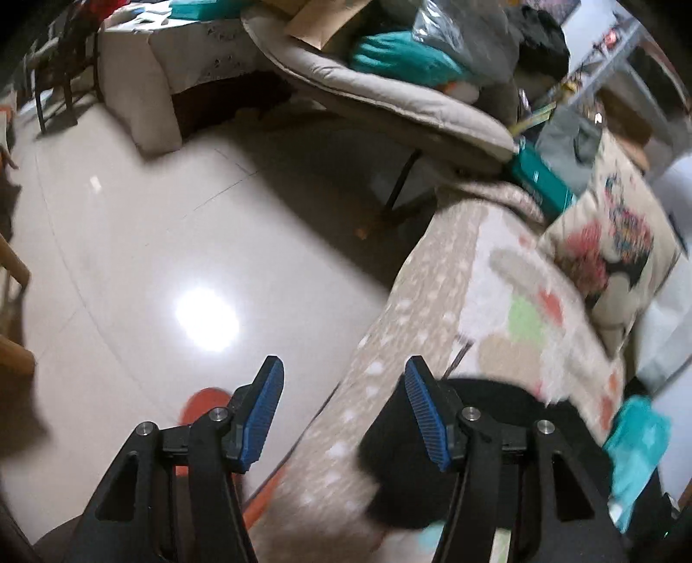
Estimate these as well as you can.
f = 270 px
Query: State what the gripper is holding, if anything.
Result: Nothing; its jaws are empty.
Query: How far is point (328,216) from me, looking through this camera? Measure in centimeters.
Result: about 74.9 cm
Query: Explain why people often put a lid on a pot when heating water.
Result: A lid keeps heat and steam in, so the water boils faster.
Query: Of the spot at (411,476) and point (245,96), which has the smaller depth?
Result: the spot at (411,476)
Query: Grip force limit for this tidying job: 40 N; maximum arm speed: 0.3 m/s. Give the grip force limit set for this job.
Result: The grip force limit is 40 N.
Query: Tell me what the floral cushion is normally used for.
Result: Resting or leaning on comfortably.
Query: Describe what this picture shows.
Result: An open two-fingered gripper with blue pads is over a cluttered room with a shiny pale floor, a patterned fabric cover with dark cloth on it, a floral cushion and piled-up bags.
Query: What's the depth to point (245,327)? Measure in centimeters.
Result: about 52.9 cm
